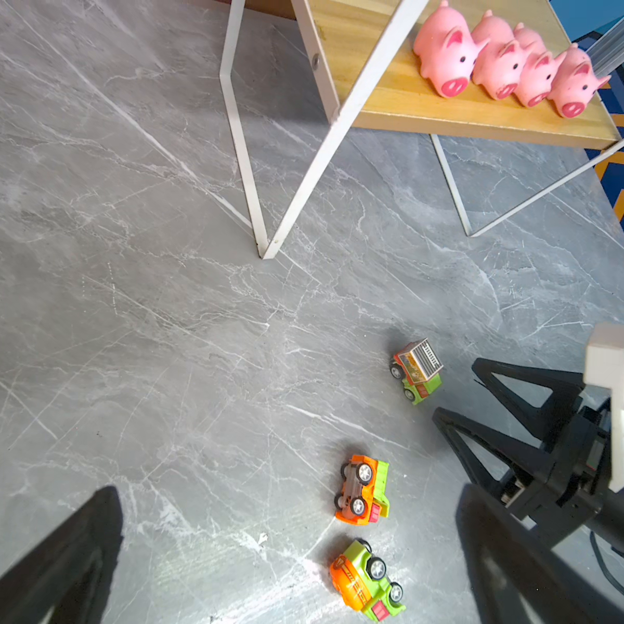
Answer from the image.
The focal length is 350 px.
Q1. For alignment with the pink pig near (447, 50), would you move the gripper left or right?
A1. right

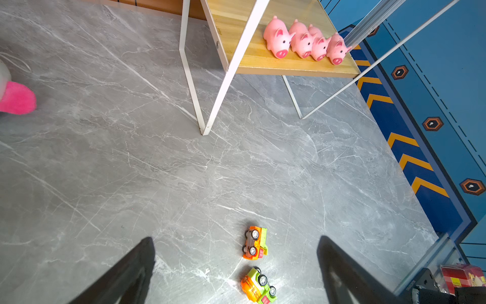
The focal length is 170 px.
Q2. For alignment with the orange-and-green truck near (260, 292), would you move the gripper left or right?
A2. right

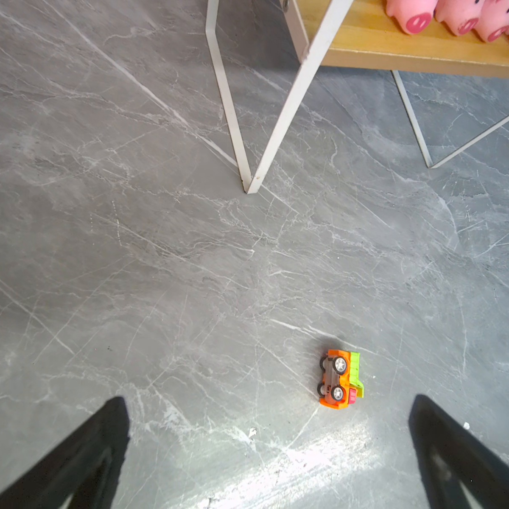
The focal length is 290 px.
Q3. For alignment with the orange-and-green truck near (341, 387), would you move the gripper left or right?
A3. right

